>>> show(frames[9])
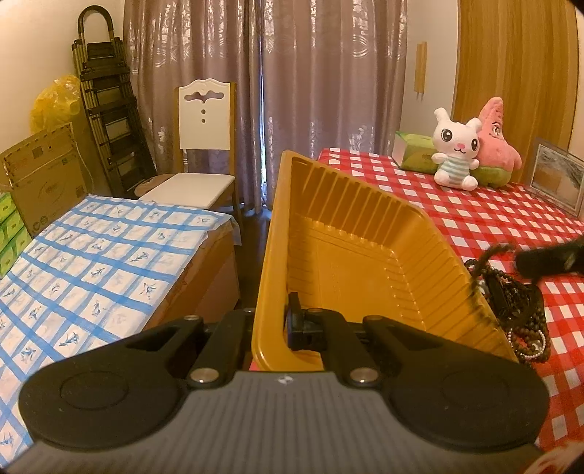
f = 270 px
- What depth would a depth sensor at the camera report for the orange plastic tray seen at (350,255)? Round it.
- Around 29 centimetres.
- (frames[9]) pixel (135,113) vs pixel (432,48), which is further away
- Pixel (135,113).
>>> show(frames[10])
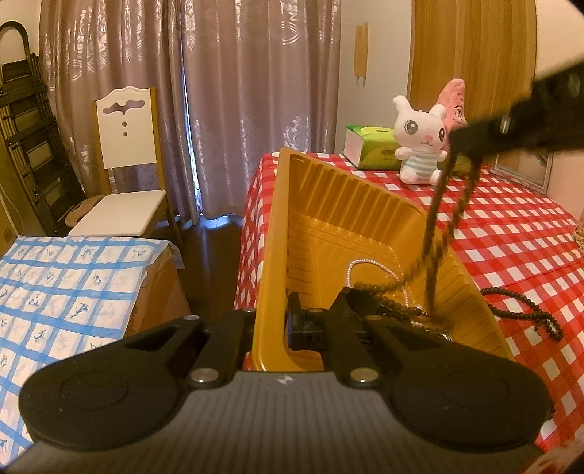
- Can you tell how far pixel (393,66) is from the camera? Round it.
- Around 61 centimetres.
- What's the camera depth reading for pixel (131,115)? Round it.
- Around 103 centimetres.
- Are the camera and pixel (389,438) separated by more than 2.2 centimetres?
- Yes.
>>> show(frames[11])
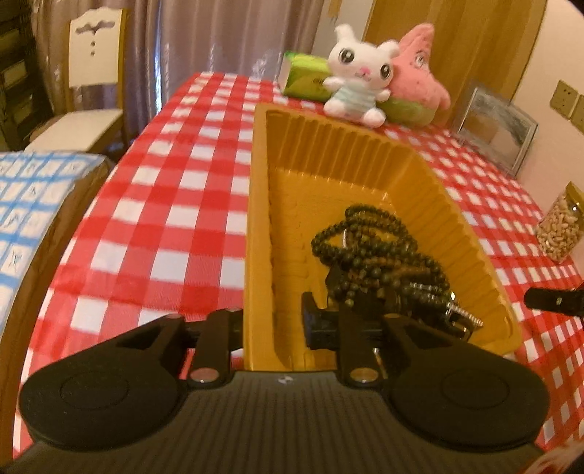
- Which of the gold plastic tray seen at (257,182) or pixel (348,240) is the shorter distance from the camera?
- The gold plastic tray seen at (257,182).
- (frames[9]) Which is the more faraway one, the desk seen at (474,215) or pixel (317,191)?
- The desk seen at (474,215).
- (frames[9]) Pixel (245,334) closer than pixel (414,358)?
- No.
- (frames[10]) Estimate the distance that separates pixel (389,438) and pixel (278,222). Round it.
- Around 14 centimetres.
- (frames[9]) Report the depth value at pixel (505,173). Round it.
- Around 51 centimetres.
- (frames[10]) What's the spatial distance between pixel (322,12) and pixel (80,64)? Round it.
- Around 141 centimetres.
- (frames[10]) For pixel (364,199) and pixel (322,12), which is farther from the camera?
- Pixel (322,12).
